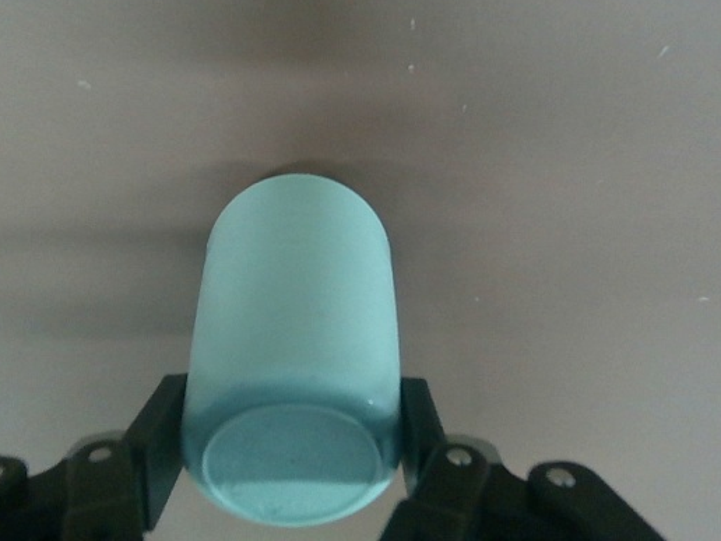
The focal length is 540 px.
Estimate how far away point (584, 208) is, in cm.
21.7
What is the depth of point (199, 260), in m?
0.225
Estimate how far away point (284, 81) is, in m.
0.192
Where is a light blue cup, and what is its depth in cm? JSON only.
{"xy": [292, 393], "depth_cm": 12.0}
